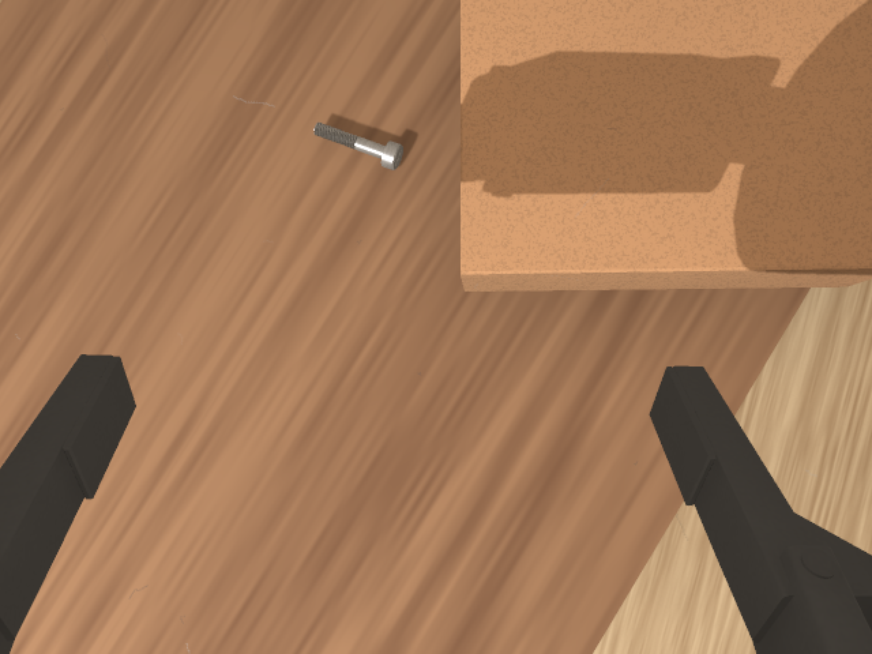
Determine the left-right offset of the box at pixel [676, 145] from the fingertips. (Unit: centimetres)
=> 8.3 right
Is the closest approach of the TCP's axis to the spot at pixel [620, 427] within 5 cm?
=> No.
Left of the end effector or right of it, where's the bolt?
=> left
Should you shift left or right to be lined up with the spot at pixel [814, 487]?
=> right
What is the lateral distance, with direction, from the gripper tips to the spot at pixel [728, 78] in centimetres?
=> 10.0 right
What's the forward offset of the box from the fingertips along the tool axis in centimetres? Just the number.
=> 9.1
